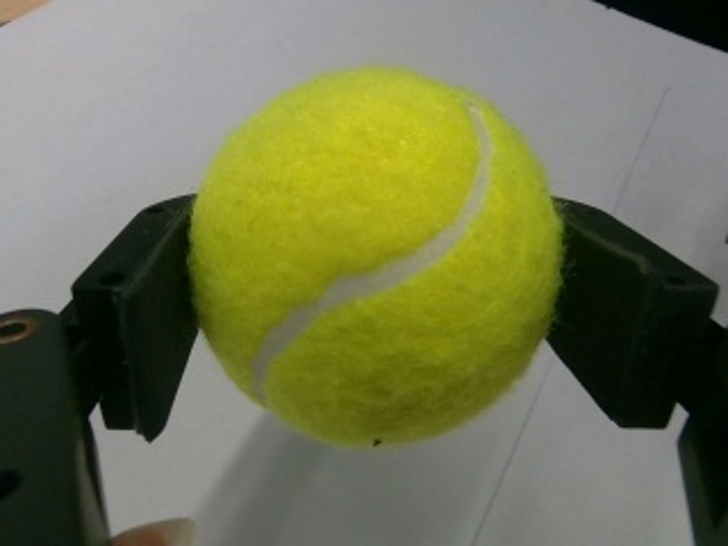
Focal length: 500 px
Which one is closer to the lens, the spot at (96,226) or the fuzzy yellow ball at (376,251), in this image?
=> The fuzzy yellow ball at (376,251) sits closer.
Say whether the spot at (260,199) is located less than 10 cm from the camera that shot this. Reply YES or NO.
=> YES
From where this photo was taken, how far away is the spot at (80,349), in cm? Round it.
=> It's roughly 7 cm from the lens.
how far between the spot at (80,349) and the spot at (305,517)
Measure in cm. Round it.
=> approx 10 cm
